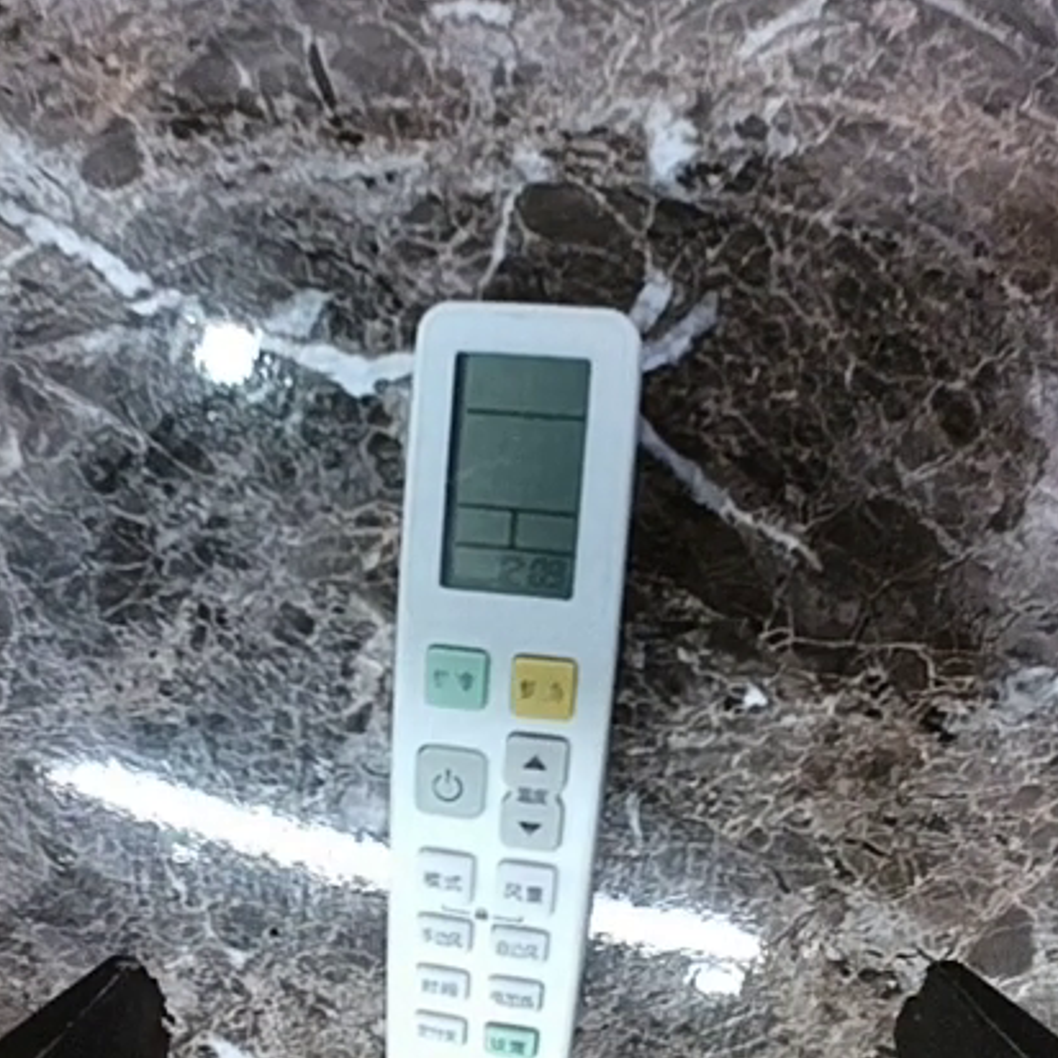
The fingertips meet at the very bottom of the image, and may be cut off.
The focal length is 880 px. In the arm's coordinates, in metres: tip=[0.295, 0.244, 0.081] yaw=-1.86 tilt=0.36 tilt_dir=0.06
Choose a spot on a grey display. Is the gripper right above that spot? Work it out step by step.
Grey display: pixel (520, 407)
Where the gripper would land: (573, 859)
Error right in the picture ~ -0.009 m
Error up in the picture ~ 0.073 m
Picture right, in the arm's axes = (cos(yaw), sin(yaw)) = (cos(-1.86), sin(-1.86)) = (-0.285, -0.958)
Picture up, in the arm's axes = (-sin(yaw), cos(yaw)) = (0.958, -0.285)
Move = error right * picture right + error up * picture up = -0.009 * (-0.285, -0.958) + 0.073 * (0.958, -0.285) = (0.072, -0.012) m
Goal = tip + move = (0.295, 0.244) + (0.072, -0.012) = (0.367, 0.232) m
Length of the move = sqrt(0.072**2 + (-0.012)**2) = 0.073 m
Lined up (within 0.02 m)? 0.073 >= 0.02, so no
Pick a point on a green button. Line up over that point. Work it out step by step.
Green button: pixel (458, 671)
Where the gripper would land: (573, 859)
Error right in the picture ~ -0.019 m
Error up in the picture ~ 0.032 m
Picture right, in the arm's axes = (cos(yaw), sin(yaw)) = (cos(-1.86), sin(-1.86)) = (-0.285, -0.958)
Picture up, in the arm's axes = (-sin(yaw), cos(yaw)) = (0.958, -0.285)
Move = error right * picture right + error up * picture up = -0.019 * (-0.285, -0.958) + 0.032 * (0.958, -0.285) = (0.036, 0.009) m
Goal = tip + move = (0.295, 0.244) + (0.036, 0.009) = (0.331, 0.253) m
Length of the move = sqrt(0.036**2 + 0.009**2) = 0.037 m
Lined up before the move (within 0.02 m)? 0.037 >= 0.02, so no
